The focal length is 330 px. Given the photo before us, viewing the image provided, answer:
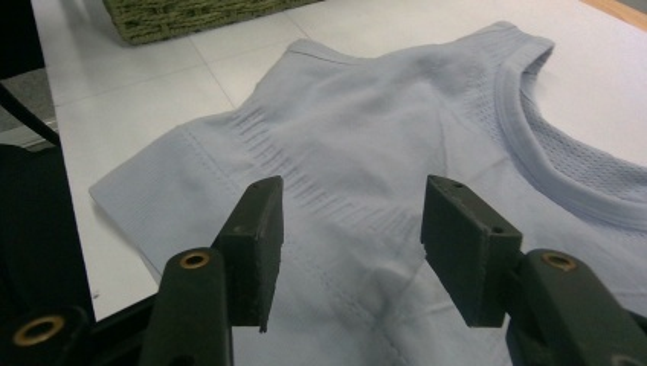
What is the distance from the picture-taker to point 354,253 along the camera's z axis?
0.529 ft

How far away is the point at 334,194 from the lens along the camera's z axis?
0.181 meters

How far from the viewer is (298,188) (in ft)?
0.602

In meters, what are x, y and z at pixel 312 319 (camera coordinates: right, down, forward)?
(-0.005, 0.060, 0.144)

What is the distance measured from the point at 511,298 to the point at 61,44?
0.347 m

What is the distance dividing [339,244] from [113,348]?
114 mm

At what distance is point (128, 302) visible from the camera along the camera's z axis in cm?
15.4

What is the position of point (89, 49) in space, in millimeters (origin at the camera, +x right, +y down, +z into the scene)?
(-188, -107, 265)

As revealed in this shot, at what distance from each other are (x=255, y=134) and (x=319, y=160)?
0.044 metres

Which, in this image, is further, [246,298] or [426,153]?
[426,153]

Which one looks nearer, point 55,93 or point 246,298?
point 246,298

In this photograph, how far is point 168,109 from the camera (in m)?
0.231

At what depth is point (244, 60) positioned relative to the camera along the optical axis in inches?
10.53

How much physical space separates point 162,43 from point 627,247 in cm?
34.8

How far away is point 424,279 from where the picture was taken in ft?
0.502

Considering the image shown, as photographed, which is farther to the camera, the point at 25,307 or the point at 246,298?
the point at 25,307

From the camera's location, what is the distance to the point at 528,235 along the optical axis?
17.6 cm
